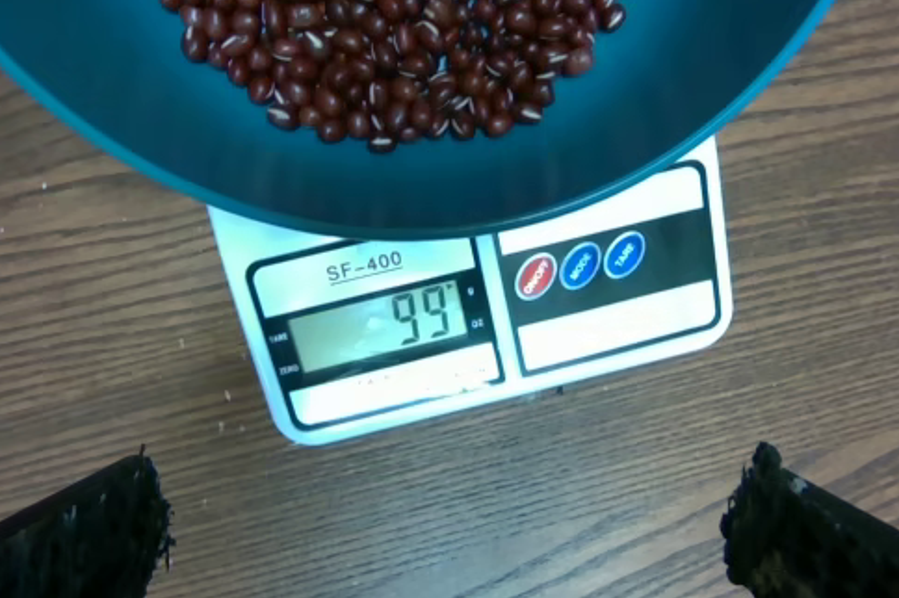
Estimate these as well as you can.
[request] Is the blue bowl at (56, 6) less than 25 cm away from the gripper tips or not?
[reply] yes
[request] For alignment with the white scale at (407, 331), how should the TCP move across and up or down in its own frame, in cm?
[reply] 1.6 to the left, 2.4 down
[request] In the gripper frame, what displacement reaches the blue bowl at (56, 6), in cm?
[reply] 7.5 to the left, 6.9 up, 5.2 forward
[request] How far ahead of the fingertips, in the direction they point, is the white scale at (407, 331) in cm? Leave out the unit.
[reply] 9.0
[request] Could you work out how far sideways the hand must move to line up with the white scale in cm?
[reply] 1.6 to the left
